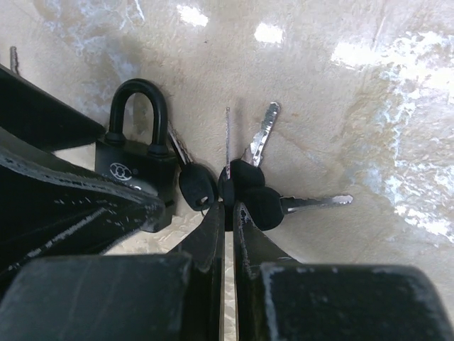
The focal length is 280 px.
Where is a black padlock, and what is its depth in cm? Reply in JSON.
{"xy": [144, 167], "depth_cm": 16.2}
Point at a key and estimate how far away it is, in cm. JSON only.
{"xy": [268, 209], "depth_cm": 15.3}
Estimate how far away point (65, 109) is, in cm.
17.2
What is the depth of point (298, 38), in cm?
13.3
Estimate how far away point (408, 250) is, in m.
0.137
